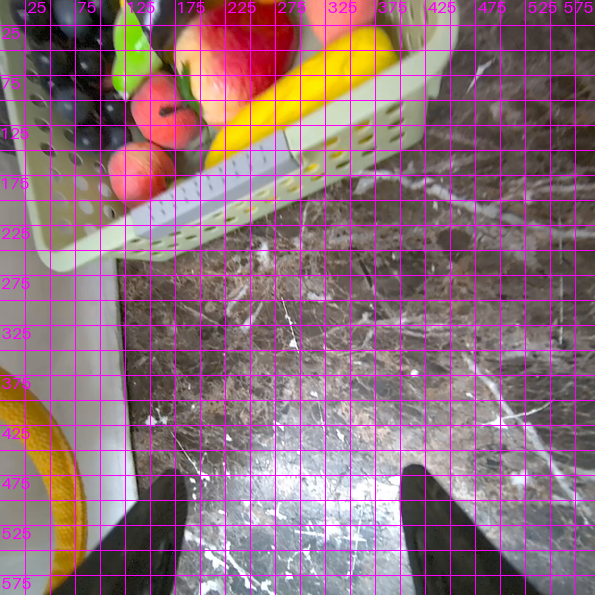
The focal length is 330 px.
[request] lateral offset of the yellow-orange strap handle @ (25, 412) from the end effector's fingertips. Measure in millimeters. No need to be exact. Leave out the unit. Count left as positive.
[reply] 129
